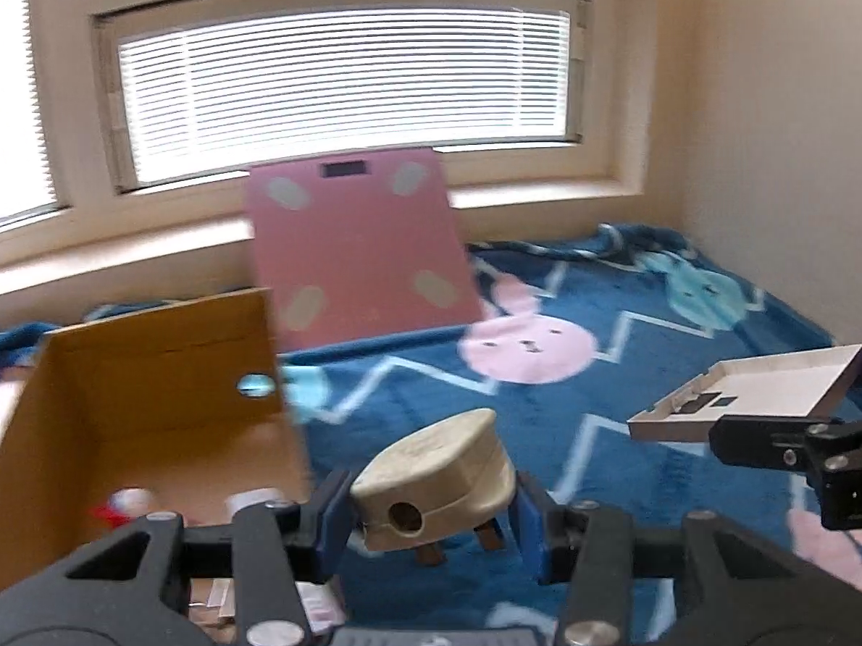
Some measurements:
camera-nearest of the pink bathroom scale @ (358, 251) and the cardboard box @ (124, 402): The cardboard box
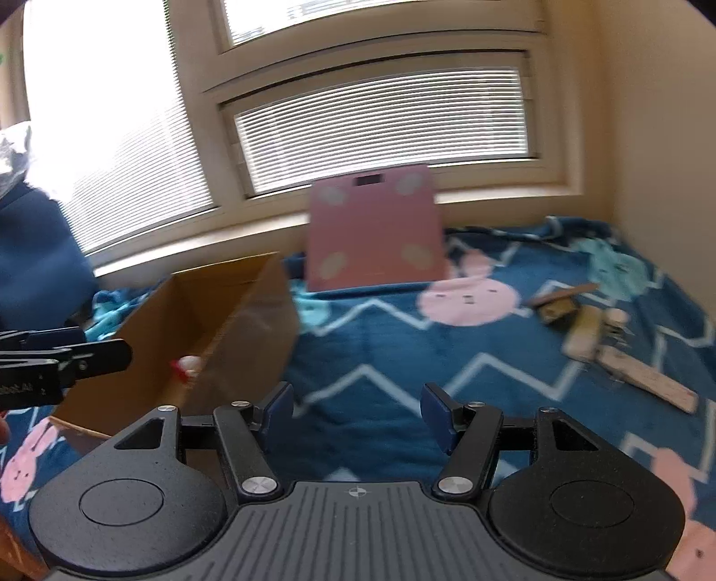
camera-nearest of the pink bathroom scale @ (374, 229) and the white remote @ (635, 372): The white remote
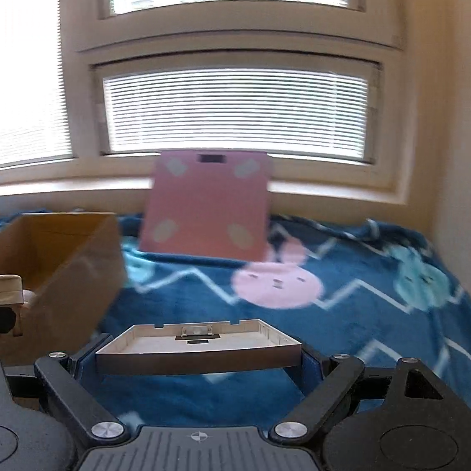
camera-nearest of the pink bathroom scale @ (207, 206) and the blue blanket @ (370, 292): The blue blanket
